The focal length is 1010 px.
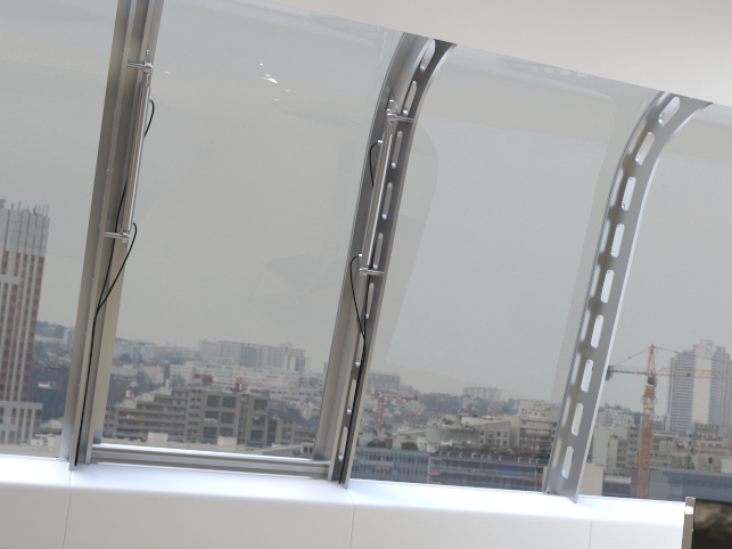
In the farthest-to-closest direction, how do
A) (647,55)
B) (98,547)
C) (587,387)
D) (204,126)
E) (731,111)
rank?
(587,387)
(731,111)
(204,126)
(98,547)
(647,55)

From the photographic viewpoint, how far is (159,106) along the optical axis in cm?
558

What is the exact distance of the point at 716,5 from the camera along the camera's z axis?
4038mm

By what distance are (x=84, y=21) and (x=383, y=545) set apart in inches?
128

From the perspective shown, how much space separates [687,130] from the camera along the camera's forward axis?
6.22m

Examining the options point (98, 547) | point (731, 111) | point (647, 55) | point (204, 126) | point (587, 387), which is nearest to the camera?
point (647, 55)

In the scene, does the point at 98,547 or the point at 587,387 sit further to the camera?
the point at 587,387

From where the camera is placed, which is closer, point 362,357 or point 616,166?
point 362,357

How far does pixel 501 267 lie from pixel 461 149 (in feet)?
2.55

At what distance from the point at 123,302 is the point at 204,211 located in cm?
68

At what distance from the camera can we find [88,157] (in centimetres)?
553

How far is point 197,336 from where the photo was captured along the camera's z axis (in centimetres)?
585

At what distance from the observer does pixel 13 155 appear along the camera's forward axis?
214 inches

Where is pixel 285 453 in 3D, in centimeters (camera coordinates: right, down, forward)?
(-49, 109, 611)

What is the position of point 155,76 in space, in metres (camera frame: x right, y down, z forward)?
(-1.12, -1.05, 5.52)

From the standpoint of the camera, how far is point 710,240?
660cm

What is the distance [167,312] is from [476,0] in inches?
102

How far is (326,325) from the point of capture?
6.03 meters

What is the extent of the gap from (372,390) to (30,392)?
1.97 metres

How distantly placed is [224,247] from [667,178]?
9.30 feet

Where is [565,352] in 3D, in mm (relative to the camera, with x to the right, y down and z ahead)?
(1293, 505, 6478)

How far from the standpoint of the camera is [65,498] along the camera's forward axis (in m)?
5.27

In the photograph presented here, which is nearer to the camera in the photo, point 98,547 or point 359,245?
point 98,547
